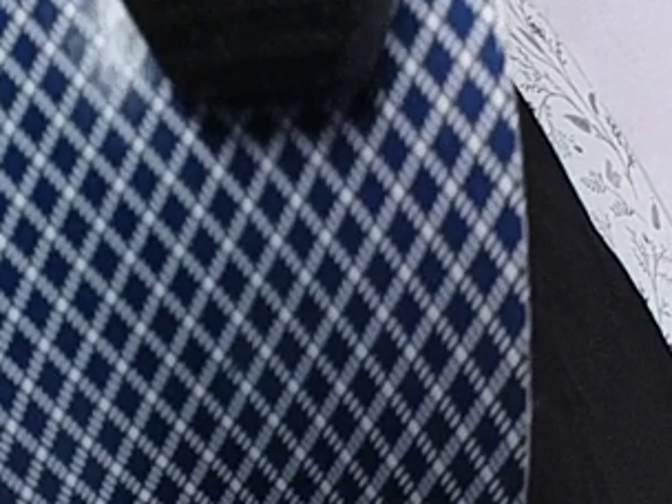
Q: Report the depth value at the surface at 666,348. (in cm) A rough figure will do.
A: The depth is 51 cm.
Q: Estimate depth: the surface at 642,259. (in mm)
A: Maybe 545 mm.
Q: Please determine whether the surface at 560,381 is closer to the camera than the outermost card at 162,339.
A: no
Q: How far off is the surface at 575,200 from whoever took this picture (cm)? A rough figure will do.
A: The camera is 52 cm from the surface at 575,200.
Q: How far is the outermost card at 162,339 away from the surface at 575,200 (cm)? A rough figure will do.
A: Looks like 50 cm.
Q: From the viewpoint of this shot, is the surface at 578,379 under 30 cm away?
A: no
